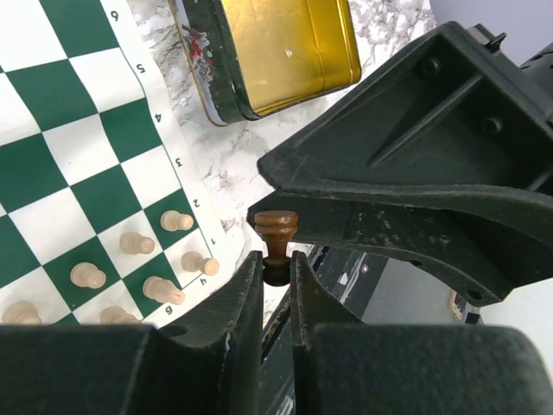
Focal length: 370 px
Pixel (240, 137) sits 351 millimeters from the camera.
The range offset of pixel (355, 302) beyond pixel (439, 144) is 367 millimeters.
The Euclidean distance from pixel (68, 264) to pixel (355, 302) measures 355 millimeters.
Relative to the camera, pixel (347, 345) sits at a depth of 33 millimeters.
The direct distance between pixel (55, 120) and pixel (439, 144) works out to 229 millimeters.
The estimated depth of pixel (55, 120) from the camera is 242 millimeters.
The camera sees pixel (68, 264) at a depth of 251 millimeters.
